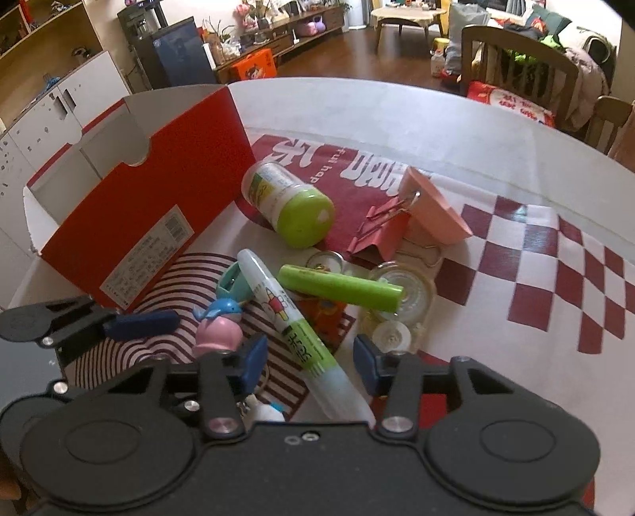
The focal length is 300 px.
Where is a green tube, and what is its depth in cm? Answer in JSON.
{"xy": [380, 296], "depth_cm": 16.7}
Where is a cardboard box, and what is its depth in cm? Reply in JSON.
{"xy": [168, 156], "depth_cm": 20.7}
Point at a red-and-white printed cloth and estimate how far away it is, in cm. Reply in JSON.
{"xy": [534, 298], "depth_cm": 16.7}
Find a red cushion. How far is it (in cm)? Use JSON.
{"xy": [481, 92], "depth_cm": 72.3}
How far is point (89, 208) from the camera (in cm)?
16.6
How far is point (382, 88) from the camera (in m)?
0.386
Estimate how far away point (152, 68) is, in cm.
156.7
